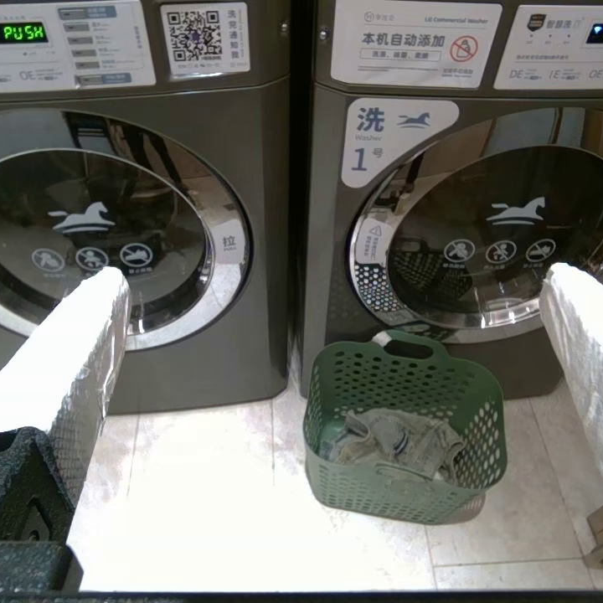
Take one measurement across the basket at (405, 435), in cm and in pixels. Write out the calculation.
Physical size ≈ 40.3 cm
Edge pixels: (392, 519), (422, 337)
Size in the image = √((422 - 392)² + (519 - 337)²) = 184 px
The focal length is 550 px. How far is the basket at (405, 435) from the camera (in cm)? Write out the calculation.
Depth = focal length · physical size / size in the image = 550 · 40.3 / 184 = 120.5 cm
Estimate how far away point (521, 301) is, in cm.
107.9
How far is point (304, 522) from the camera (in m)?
1.210
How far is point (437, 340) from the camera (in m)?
1.124
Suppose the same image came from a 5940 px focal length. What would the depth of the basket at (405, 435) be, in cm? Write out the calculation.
Depth = focal length · physical size / size in the image = 5940 · 40.3 / 184 = 1301.0 cm
